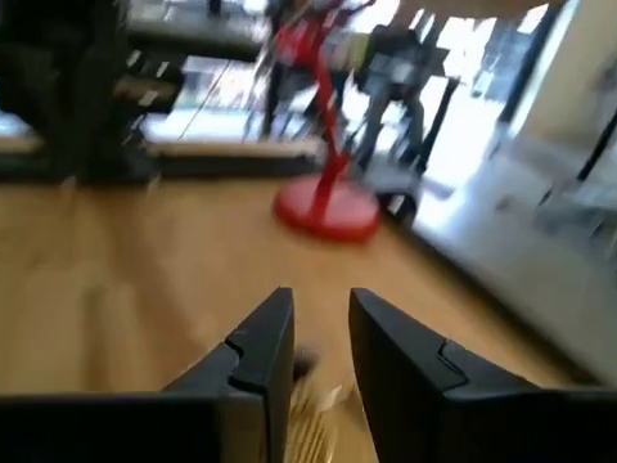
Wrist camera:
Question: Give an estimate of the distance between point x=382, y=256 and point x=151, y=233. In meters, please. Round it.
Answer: 0.30m

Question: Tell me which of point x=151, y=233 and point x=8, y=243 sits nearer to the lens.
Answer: point x=8, y=243

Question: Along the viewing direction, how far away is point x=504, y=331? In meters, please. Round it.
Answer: 0.47m

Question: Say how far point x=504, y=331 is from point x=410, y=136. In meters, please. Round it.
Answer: 3.33m

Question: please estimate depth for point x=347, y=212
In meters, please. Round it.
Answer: 0.60m

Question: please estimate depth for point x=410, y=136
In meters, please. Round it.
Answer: 3.60m

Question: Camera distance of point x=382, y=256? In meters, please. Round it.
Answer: 0.56m

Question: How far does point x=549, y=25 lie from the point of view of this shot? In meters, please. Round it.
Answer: 4.42m

